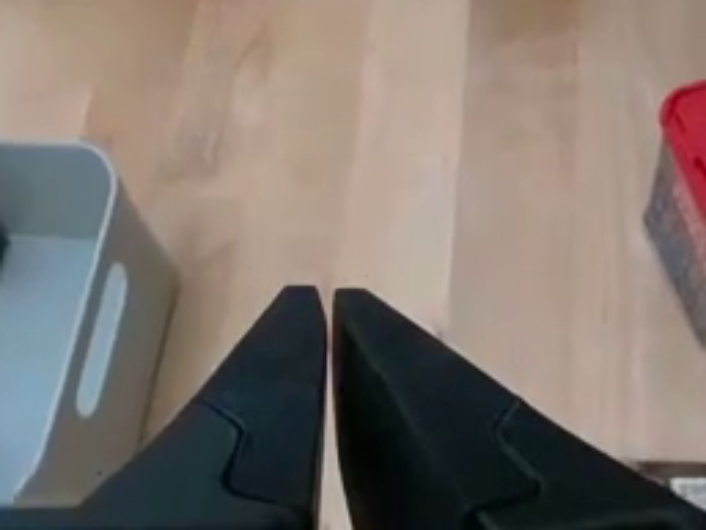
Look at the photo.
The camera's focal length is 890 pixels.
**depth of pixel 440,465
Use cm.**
Somewhere near 6.8 centimeters.

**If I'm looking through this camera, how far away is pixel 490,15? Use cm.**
Its depth is about 41.3 centimeters.

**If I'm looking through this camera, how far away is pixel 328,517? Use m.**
That's 0.340 meters.

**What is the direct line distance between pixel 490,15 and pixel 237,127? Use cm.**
Best guess: 12.8 centimeters.

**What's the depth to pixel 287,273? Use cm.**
38.3 centimeters from the camera.

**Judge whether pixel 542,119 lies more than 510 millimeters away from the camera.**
No

